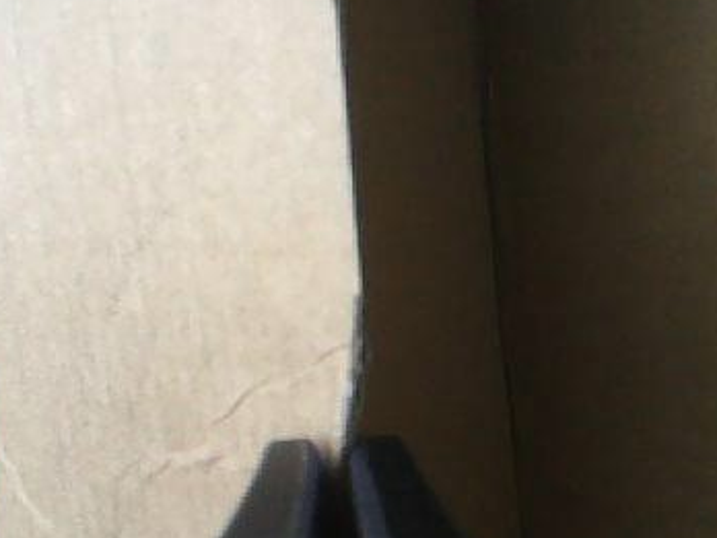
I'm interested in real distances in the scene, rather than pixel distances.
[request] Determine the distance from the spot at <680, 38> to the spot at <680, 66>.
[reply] 0.7 centimeters
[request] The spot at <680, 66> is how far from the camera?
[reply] 25.5 centimeters
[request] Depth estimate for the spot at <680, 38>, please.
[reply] 25.4 centimeters
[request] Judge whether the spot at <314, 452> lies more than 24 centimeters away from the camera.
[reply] nope
